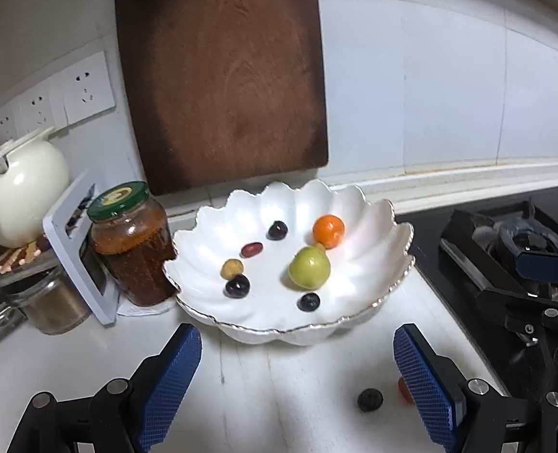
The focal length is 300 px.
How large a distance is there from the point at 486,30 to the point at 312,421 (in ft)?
2.178

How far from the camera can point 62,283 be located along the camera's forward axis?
303 mm

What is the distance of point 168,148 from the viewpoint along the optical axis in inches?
15.10

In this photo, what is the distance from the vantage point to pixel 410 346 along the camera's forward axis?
93 millimetres

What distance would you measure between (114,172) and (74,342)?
0.261 meters

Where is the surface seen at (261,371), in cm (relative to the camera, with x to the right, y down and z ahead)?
(-1.9, 14.1, 26.5)

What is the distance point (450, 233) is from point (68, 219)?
0.478 meters

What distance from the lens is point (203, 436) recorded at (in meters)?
0.208

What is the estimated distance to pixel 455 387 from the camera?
66 mm

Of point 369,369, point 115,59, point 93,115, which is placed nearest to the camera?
point 369,369

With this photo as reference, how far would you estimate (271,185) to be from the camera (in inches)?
17.99

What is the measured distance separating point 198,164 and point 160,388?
0.363 meters

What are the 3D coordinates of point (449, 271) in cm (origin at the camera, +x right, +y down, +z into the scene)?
(22.1, 5.5, 33.6)

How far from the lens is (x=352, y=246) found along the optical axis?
39.4 cm

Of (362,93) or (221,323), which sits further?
(362,93)

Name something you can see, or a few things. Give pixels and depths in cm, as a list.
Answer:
- dark berry (369, 400): 21.0 cm

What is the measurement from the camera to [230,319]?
0.300 metres

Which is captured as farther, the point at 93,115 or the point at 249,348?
the point at 93,115
